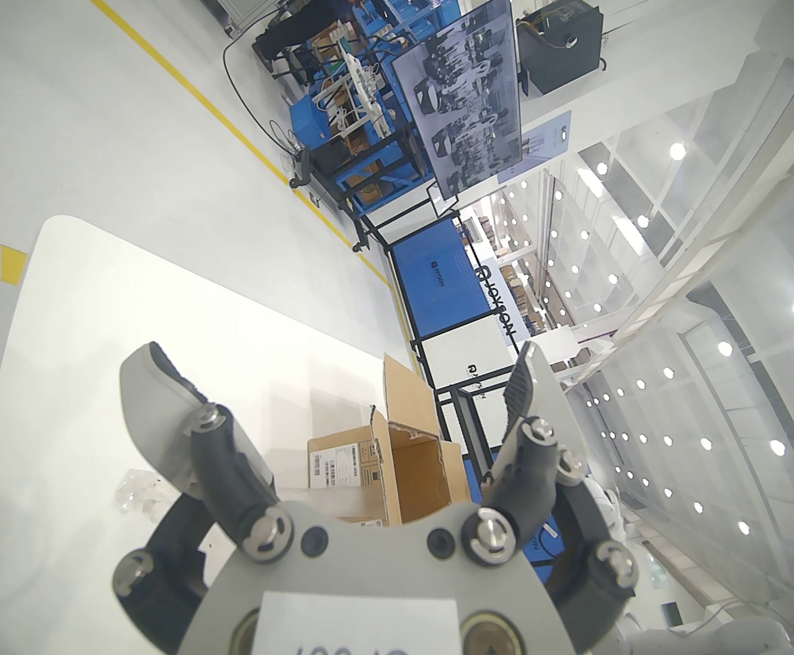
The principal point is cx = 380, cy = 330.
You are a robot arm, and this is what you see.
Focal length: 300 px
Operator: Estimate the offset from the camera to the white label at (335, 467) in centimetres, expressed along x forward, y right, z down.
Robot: (47.4, -7.1, 21.5)
